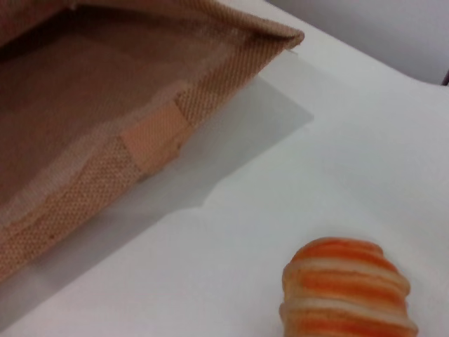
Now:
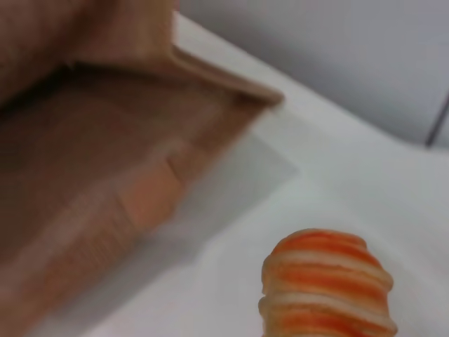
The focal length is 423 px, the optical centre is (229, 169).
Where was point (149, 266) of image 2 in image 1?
[150, 209]
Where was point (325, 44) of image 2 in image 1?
out of view
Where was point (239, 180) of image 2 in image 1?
[248, 126]
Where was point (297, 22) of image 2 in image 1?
out of view
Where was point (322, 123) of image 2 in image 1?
[339, 72]
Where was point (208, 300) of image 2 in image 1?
[212, 244]
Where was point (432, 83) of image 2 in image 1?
out of view
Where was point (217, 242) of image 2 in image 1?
[223, 188]
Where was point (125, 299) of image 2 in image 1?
[124, 240]
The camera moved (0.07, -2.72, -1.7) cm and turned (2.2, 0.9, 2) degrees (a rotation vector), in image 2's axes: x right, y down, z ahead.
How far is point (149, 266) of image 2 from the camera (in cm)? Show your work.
Same point in image 1: (150, 209)
Lens distortion: small
Corrected for the turn = (150, 209) rotated by (-2.2, -0.9, -2) degrees = (144, 228)
Disparity in y = 228 − 266 = -38 px
Pixels from centre = 228 − 169 = 59 px
Depth = (focal length × move down − pixels from centre × move ahead) / disparity = (423 × (-2.72) − 59 × (-1.7)) / (-38) = (-1150.56 − (-100.3)) / (-38) = -1050.26 / (-38) = 27.6 cm
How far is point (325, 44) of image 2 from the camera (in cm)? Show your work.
Same point in image 1: out of view, so can't triangulate
Depth by eye ≈ 37.3 cm
